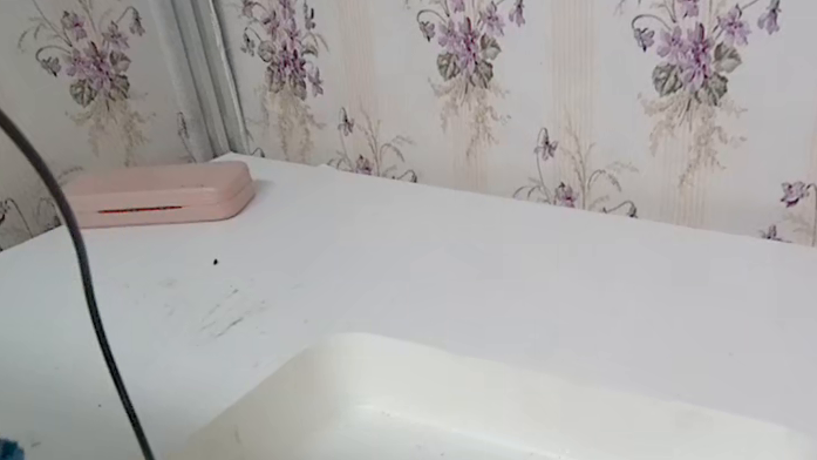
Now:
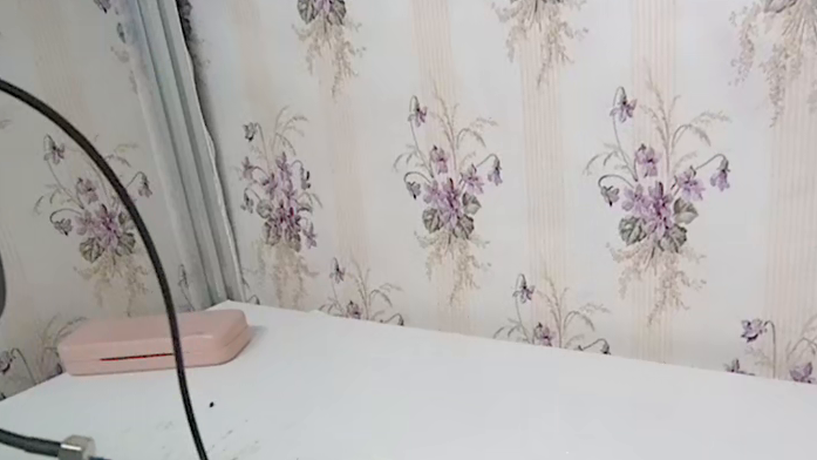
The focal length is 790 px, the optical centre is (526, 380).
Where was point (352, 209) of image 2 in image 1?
[360, 52]
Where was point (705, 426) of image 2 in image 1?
[738, 296]
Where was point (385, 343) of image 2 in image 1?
[395, 201]
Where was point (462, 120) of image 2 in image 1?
out of view
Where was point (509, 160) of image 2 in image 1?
out of view
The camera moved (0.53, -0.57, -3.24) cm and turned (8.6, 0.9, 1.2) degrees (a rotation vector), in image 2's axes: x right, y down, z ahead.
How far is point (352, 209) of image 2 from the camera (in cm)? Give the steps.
In image 1: (360, 52)
Lens distortion: small, but non-square pixels can throw off triangulation
Depth ≈ 80.4 cm
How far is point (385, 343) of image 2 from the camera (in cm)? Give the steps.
In image 1: (395, 201)
Lens distortion: small, but non-square pixels can throw off triangulation
Depth ≈ 74.8 cm
